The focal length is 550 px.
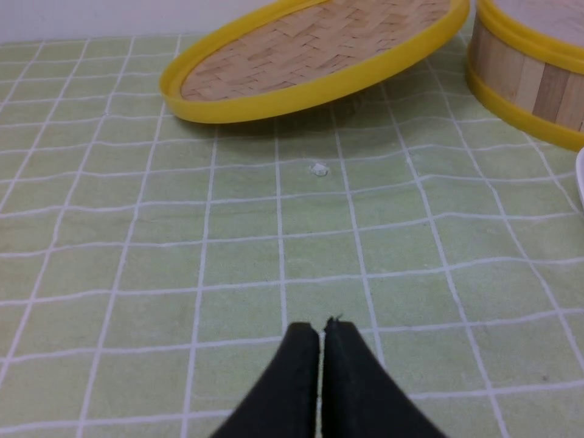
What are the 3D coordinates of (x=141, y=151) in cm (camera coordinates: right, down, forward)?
(-11.6, -5.2, 42.8)

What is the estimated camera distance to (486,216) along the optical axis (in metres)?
0.346

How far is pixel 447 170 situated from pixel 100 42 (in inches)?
15.60

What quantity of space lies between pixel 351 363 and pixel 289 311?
20.9cm

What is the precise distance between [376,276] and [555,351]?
0.327 ft

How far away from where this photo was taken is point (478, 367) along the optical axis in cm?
26.8

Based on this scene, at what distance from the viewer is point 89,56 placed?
558 millimetres

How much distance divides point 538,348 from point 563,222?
4.07 inches

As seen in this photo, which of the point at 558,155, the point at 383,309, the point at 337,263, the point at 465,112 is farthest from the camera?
the point at 465,112

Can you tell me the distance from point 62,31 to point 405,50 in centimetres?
40.4

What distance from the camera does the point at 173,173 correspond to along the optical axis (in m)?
0.404

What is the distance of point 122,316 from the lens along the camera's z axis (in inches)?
12.04

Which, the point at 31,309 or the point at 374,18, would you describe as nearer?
the point at 31,309

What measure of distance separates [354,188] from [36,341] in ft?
0.705

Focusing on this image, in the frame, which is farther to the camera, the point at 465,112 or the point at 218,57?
the point at 218,57

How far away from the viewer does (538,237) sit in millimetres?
332

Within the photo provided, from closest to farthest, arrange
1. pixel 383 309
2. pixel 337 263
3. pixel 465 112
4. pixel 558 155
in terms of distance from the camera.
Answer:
pixel 383 309, pixel 337 263, pixel 558 155, pixel 465 112

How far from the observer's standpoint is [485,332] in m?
0.282

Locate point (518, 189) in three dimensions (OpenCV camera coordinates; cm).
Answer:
(15.3, -2.0, 36.8)

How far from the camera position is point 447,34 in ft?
1.238

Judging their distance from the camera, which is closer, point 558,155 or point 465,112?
point 558,155

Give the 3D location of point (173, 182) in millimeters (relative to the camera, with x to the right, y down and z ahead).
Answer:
(-84, -26, 396)

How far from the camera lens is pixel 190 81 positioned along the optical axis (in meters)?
0.493
